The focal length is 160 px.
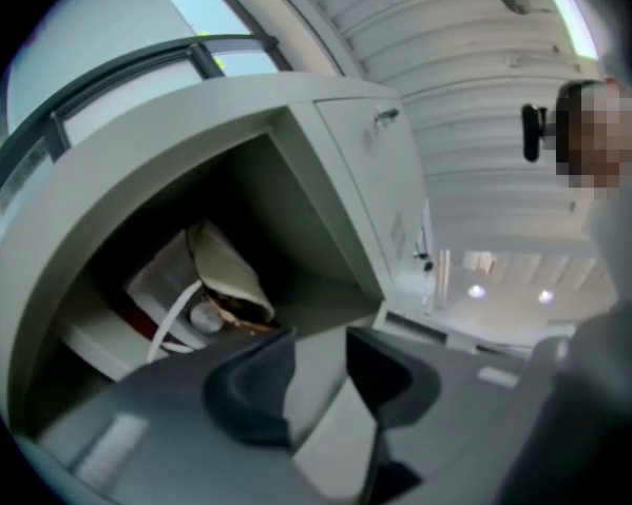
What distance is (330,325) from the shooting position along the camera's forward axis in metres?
0.240

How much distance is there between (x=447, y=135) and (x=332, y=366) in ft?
5.482

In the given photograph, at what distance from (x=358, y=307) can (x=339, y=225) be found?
5.78 inches

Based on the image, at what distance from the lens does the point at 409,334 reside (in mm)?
179

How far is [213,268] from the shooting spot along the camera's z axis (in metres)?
0.176

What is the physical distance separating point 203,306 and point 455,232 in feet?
6.097

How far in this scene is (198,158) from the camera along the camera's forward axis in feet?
0.225

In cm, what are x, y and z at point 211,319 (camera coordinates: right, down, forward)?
(-19.3, 12.5, 25.3)

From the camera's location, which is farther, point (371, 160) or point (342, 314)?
point (342, 314)

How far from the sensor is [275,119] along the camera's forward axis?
3.61 inches

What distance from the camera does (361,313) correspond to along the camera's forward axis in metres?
0.223

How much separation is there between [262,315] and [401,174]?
34.0 centimetres

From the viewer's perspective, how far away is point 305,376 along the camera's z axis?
0.200 m

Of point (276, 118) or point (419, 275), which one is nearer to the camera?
point (276, 118)

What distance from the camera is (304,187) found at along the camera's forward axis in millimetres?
129

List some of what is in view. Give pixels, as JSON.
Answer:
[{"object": "shelf", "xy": [94, 344]}, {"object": "bag", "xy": [209, 279]}]

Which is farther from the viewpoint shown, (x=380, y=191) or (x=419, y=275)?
(x=419, y=275)

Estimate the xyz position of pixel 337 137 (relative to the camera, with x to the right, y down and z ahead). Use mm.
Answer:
(18, -102, 121)
